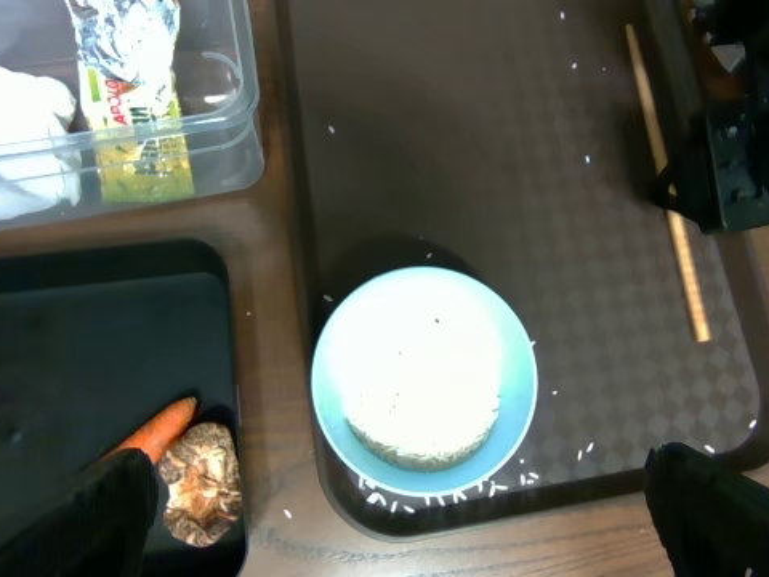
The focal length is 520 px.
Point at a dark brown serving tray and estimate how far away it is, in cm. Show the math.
Location: (475, 169)
Opposite edges: (299, 274), (703, 236)
Size in the image = √((703 - 299)² + (274 - 236)²) = 406 px
Physical size ≈ 27.4 cm
Depth = focal length · physical size / size in the image = 520 · 27.4 / 406 = 35.1 cm
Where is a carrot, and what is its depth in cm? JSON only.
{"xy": [165, 427], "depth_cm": 28.2}
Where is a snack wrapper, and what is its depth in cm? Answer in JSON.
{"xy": [127, 29], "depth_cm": 27.9}
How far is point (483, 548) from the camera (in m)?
0.302
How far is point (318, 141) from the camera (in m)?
0.348
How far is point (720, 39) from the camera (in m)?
0.280
